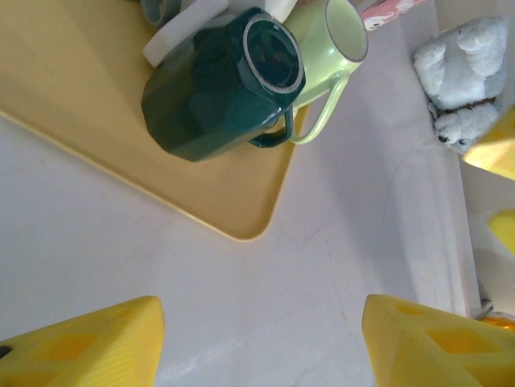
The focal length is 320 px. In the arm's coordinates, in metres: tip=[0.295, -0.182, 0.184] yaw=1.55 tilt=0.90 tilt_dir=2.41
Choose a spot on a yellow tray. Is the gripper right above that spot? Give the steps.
Yellow tray: pixel (96, 113)
Spot straight below the gripper: (112, 279)
Error right in the image ≈ -0.020 m
Error up in the image ≈ 0.118 m
Image right, in the arm's axes = (cos(yaw), sin(yaw)) = (cos(1.55), sin(1.55)) = (0.021, 1.000)
Image up, in the arm's axes = (-sin(yaw), cos(yaw)) = (-1.000, 0.021)
Move = error right × image right + error up × image up = -0.020 × (0.021, 1.000) + 0.118 × (-1.000, 0.021) = (-0.118, -0.018) m
Goal = tip + move = (0.295, -0.182) + (-0.118, -0.018) = (0.177, -0.200) m
Length of the move = √((-0.118)² + (-0.018)²) = 0.119 m
Lined up (within 0.02 m)? 0.119 ≥ 0.02, so no
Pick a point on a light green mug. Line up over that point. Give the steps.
Light green mug: pixel (330, 44)
Spot straight below the gripper: (112, 279)
Error right in the image ≈ 0.117 m
Error up in the image ≈ 0.172 m
Image right, in the arm's axes = (cos(yaw), sin(yaw)) = (cos(1.55), sin(1.55)) = (0.021, 1.000)
Image up, in the arm's axes = (-sin(yaw), cos(yaw)) = (-1.000, 0.021)
Move = error right × image right + error up × image up = 0.117 × (0.021, 1.000) + 0.172 × (-1.000, 0.021) = (-0.170, 0.121) m
Goal = tip + move = (0.295, -0.182) + (-0.170, 0.121) = (0.125, -0.061) m
Length of the move = √((-0.170)² + 0.121²) = 0.209 m
Lined up before moving (within 0.02 m)? 0.209 ≥ 0.02, so no
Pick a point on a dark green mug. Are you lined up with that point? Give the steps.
Dark green mug: pixel (217, 85)
Spot straight below the gripper: (112, 279)
Error right in the image ≈ 0.025 m
Error up in the image ≈ 0.113 m
Image right, in the arm's axes = (cos(yaw), sin(yaw)) = (cos(1.55), sin(1.55)) = (0.021, 1.000)
Image up, in the arm's axes = (-sin(yaw), cos(yaw)) = (-1.000, 0.021)
Move = error right × image right + error up × image up = 0.025 × (0.021, 1.000) + 0.113 × (-1.000, 0.021) = (-0.112, 0.027) m
Goal = tip + move = (0.295, -0.182) + (-0.112, 0.027) = (0.183, -0.155) m
Length of the move = √((-0.112)² + 0.027²) = 0.115 m
Lined up (within 0.02 m)? 0.115 ≥ 0.02, so no
